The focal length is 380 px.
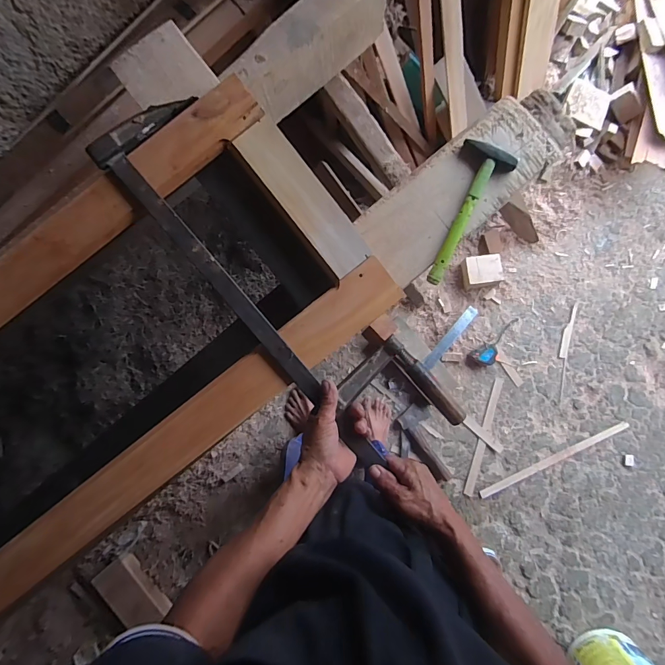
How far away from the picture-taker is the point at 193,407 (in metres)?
0.555

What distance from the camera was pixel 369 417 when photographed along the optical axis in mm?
1267

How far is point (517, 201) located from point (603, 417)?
0.784 meters

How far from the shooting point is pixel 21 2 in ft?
2.111

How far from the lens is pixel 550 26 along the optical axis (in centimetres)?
103.1

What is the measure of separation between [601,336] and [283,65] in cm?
125.9

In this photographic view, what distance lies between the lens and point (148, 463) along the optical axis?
1.848 feet

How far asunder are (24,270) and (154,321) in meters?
0.606

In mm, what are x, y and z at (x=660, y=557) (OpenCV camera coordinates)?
(1118, 767, 1225)

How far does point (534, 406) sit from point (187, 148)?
4.133ft

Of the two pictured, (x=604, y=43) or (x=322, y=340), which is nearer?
(x=322, y=340)

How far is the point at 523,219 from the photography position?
3.950ft

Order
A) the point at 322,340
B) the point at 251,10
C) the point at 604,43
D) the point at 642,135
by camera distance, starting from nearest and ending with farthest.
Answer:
the point at 322,340
the point at 251,10
the point at 642,135
the point at 604,43

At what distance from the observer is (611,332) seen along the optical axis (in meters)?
1.261

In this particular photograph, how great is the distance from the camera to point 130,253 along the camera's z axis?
1.057 metres

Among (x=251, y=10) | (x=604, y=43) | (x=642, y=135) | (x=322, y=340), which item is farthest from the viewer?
(x=604, y=43)

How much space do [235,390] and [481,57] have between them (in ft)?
4.045

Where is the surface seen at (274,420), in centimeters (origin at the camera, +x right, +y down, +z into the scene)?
(-19.2, 30.3, 130.7)

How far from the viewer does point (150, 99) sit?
600 millimetres

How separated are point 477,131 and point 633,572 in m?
1.516

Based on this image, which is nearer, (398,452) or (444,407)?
(444,407)

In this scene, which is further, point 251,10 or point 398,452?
point 398,452

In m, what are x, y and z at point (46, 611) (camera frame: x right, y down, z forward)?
(-0.943, 0.928, 1.297)
